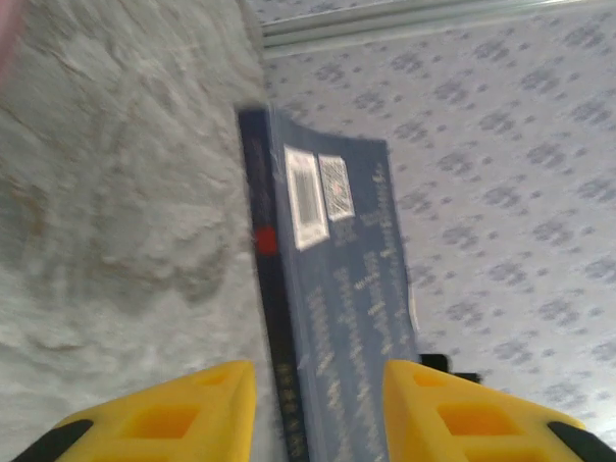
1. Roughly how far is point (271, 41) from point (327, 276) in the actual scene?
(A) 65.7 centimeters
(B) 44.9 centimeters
A
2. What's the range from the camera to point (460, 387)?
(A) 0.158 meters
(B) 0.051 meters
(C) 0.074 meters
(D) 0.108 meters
C
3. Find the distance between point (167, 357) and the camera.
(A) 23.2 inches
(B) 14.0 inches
B
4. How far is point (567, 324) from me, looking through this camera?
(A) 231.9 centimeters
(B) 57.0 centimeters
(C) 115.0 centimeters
B
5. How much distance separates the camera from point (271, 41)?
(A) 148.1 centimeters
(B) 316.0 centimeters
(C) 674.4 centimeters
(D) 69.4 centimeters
D
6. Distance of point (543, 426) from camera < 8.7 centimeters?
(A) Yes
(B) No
A
